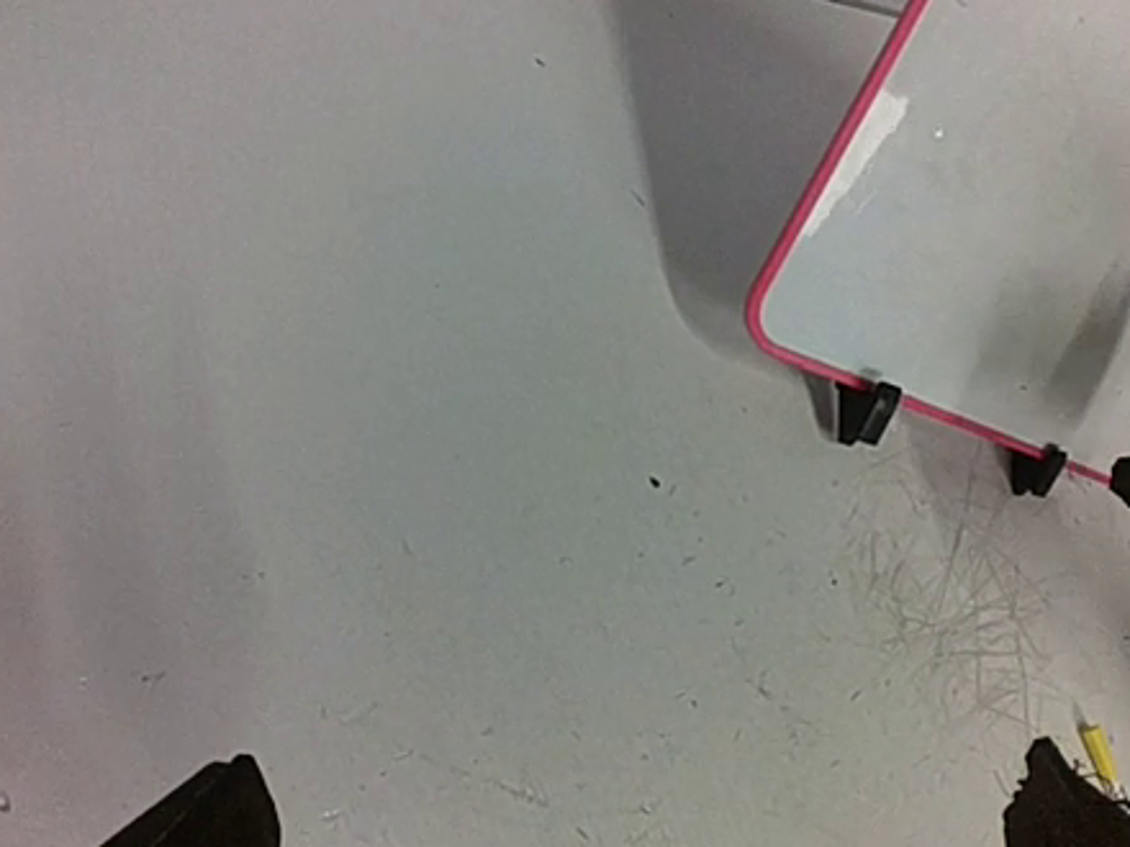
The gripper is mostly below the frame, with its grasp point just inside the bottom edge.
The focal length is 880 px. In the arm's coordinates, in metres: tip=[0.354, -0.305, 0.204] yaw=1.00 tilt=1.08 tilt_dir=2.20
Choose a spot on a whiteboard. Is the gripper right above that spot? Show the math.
Whiteboard: pixel (1067, 173)
Where the gripper would land: (293, 805)
Error right in the picture ≈ 0.277 m
Error up in the picture ≈ 0.280 m
Picture right, in the arm's axes = (cos(yaw), sin(yaw)) = (cos(1.00), sin(1.00)) = (0.540, 0.841)
Picture up, in the arm's axes = (-sin(yaw), cos(yaw)) = (-0.841, 0.540)
Move = error right · picture right + error up · picture up = 0.277 · (0.540, 0.841) + 0.280 · (-0.841, 0.540) = (-0.086, 0.384) m
Target = tip + move = (0.354, -0.305) + (-0.086, 0.384) = (0.268, 0.079) m
Length of the move = √((-0.086)² + 0.384²) = 0.394 m
Lined up (within 0.02 m)? 0.394 ≥ 0.02, so no
